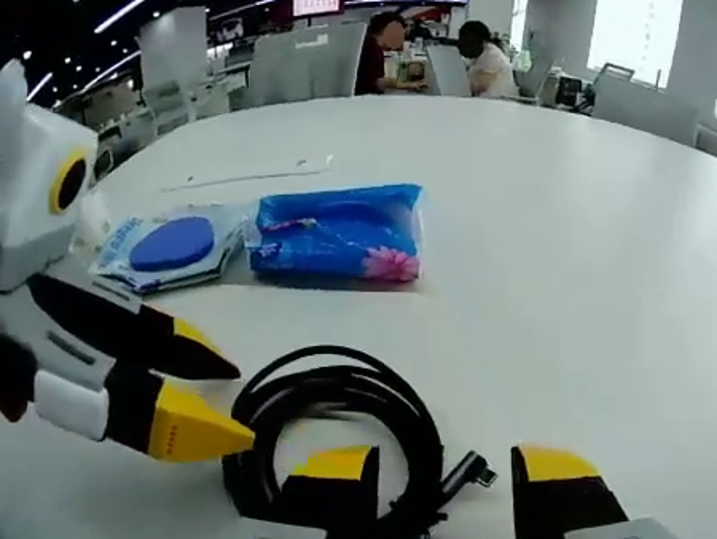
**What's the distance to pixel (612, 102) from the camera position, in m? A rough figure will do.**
0.91 m.

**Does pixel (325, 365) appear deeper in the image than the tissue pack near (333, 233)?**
Nope.

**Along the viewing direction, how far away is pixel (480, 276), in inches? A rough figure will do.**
10 in.

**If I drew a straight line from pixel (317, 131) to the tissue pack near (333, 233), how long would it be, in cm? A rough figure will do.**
44 cm.

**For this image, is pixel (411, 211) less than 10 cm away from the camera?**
Nope.

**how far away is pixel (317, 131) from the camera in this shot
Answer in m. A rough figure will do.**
0.61 m.

